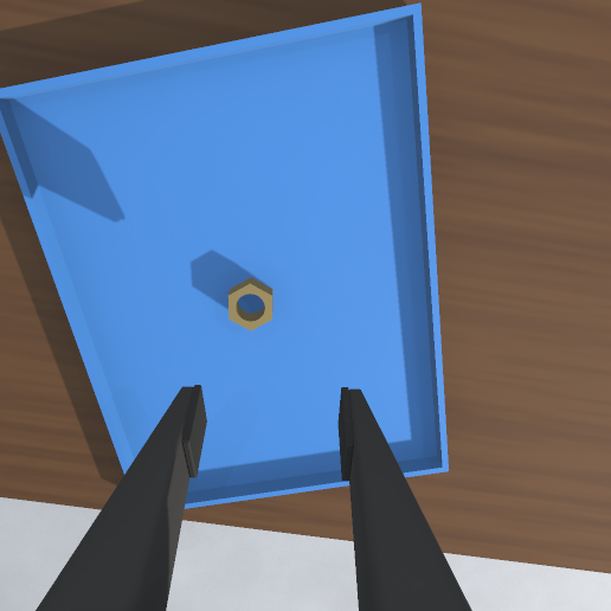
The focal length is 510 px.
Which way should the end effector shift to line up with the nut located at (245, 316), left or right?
Left.
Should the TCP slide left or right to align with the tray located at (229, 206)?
Left.
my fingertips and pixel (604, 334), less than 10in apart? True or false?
True.
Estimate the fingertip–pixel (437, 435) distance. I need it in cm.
9.1cm.
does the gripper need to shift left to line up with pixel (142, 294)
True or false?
True.
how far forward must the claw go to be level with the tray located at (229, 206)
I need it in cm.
6.0cm.
